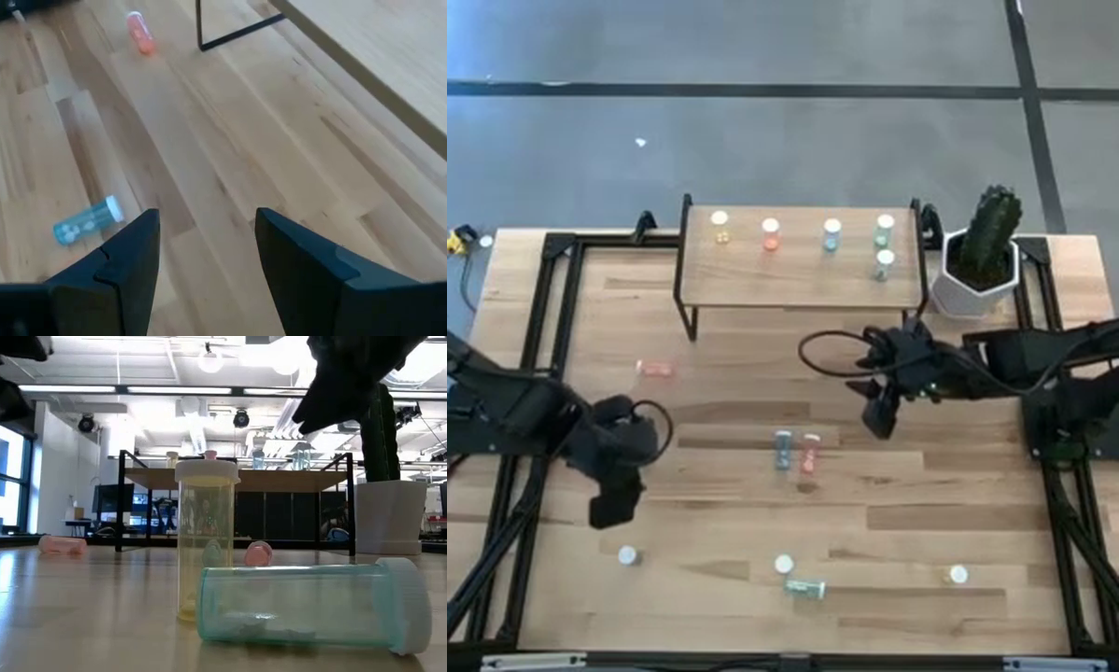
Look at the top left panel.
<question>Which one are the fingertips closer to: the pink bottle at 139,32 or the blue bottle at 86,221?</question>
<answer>the blue bottle</answer>
